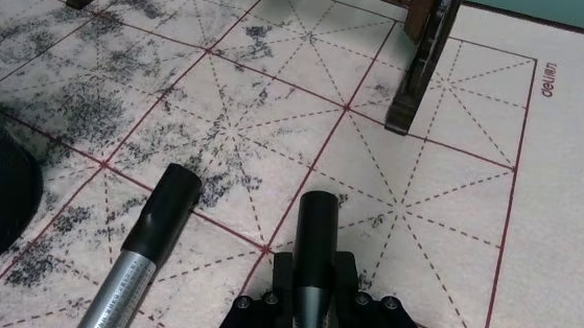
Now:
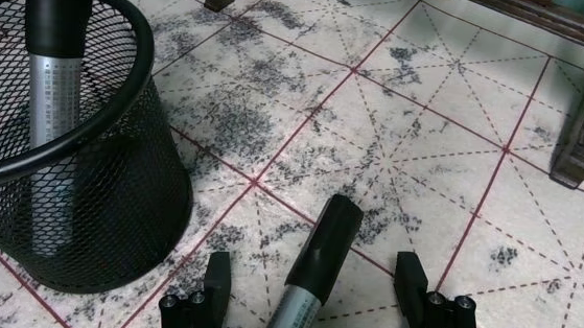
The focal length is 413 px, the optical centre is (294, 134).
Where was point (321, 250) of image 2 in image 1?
[152, 215]
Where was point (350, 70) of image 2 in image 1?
[204, 51]
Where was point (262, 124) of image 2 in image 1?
[115, 110]
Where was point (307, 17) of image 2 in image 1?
[169, 6]
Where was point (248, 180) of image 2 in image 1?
[97, 163]
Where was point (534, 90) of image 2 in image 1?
[378, 52]
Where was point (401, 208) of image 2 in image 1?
[243, 171]
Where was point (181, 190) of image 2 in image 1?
[19, 178]
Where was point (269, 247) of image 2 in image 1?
[114, 221]
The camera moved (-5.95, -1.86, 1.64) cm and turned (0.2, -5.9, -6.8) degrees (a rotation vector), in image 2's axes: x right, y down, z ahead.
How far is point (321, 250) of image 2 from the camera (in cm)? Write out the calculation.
In image 1: (152, 215)
Lens distortion: small
With the camera's turn undone = (152, 215) rotated by (-0.2, 5.9, 6.8) degrees = (190, 200)
Disparity in x = 190 - 321 = -131 px
Pixels from centre = 190 - 294 = -104 px
Depth = (focal length * move right - pixels from centre * move ahead) / disparity = (413 * (-5.95) - (-104) * 1.64) / (-131) = (-2457.35 - (-170.56)) / (-131) = -2286.79 / (-131) = 17.5 cm
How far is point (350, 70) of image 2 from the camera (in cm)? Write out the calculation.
In image 1: (204, 51)
Lens distortion: small
With the camera's turn undone = (204, 51) rotated by (-0.2, 5.9, 6.8) degrees = (258, 46)
Disparity in x = 258 - 350 = -92 px
Pixels from centre = 258 - 294 = -36 px
Depth = (focal length * move right - pixels from centre * move ahead) / disparity = (413 * (-5.95) - (-36) * 1.64) / (-92) = (-2457.35 - (-59.04)) / (-92) = -2398.31 / (-92) = 26.1 cm
